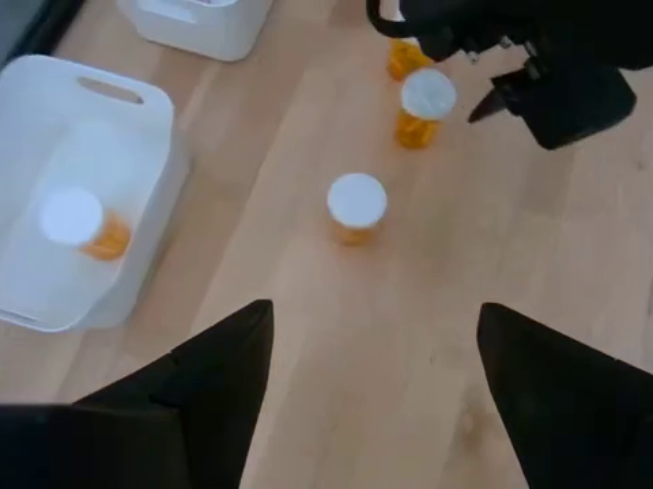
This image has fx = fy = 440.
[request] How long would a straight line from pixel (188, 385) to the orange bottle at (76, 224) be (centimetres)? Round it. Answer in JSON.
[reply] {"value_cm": 30}
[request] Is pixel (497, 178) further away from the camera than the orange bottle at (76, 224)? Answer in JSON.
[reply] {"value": true}
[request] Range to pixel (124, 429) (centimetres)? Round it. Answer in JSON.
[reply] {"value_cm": 5}
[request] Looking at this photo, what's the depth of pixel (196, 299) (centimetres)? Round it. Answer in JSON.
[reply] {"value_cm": 39}
